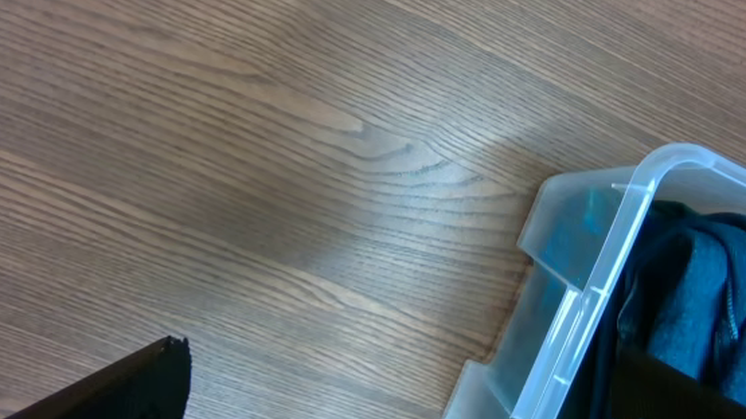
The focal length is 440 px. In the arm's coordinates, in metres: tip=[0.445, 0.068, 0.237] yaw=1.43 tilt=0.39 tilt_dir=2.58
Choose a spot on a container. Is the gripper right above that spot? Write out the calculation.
Container: pixel (592, 203)
Spot straight below the gripper: (345, 222)
Error right in the picture ≈ 0.150 m
Error up in the picture ≈ 0.021 m
Picture right, in the arm's axes = (cos(yaw), sin(yaw)) = (cos(1.43), sin(1.43)) = (0.140, 0.990)
Picture up, in the arm's axes = (-sin(yaw), cos(yaw)) = (-0.990, 0.140)
Move = error right × picture right + error up × picture up = 0.150 × (0.140, 0.990) + 0.021 × (-0.990, 0.140) = (0.000, 0.151) m
New position = tip + move = (0.445, 0.068) + (0.000, 0.151) = (0.445, 0.219) m
Length of the move = √(0.000² + 0.151²) = 0.151 m
Lined up (within 0.02 m)? 0.151 ≥ 0.02, so no
